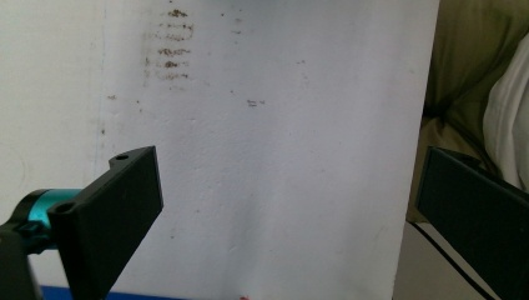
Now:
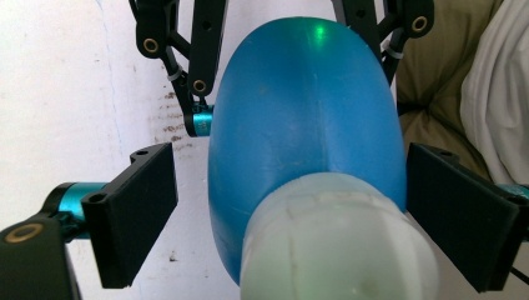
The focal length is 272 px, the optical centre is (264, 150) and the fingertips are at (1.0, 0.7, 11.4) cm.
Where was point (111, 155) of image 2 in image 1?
[89, 68]
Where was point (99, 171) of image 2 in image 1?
[70, 84]
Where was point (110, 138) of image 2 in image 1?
[92, 48]
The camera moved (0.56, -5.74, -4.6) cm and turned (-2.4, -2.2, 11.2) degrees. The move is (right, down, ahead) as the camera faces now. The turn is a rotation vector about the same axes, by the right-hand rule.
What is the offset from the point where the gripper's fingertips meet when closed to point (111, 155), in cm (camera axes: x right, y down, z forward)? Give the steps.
In image 1: (89, 68)
Lens distortion: small
With the camera's turn undone = (89, 68) rotated by (2.4, 2.2, -11.2) degrees = (88, 92)
Shift in y = 92 - 155 = -63 px
Pixels from centre = 92 - 150 = -58 px
Depth = (focal length · move down - pixels from centre · move ahead) / shift = (272 · (-5.74) - (-58) · (-4.6)) / (-63) = (-1561.28 - 266.8) / (-63) = -1828.08 / (-63) = 29.0 cm
Right of the camera ≈ -16.5 cm
Down from the camera ≈ 0.6 cm
From the fingertips = (right, down, depth) - fingertips = (-16.5, 0.6, 29.0) - (1.0, 0.7, 11.4) = (-17.5, -0.1, 17.6) cm
Is that point where the fingertips would close? no
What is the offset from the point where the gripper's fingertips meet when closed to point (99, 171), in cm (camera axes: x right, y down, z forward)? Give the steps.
In image 1: (70, 84)
Lens distortion: small
With the camera's turn undone = (70, 84) rotated by (2.4, 2.2, -11.2) degrees = (74, 111)
Shift in y = 111 - 171 = -60 px
Pixels from centre = 111 - 150 = -39 px
Depth = (focal length · move down - pixels from centre · move ahead) / shift = (272 · (-5.74) - (-39) · (-4.6)) / (-60) = (-1561.28 - 179.4) / (-60) = -1740.68 / (-60) = 29.0 cm
Right of the camera ≈ -17.8 cm
Down from the camera ≈ 2.3 cm
From the fingertips = (right, down, depth) - fingertips = (-17.8, 2.3, 29.0) - (1.0, 0.7, 11.4) = (-18.8, 1.6, 17.6) cm
Is that point where the fingertips would close? no
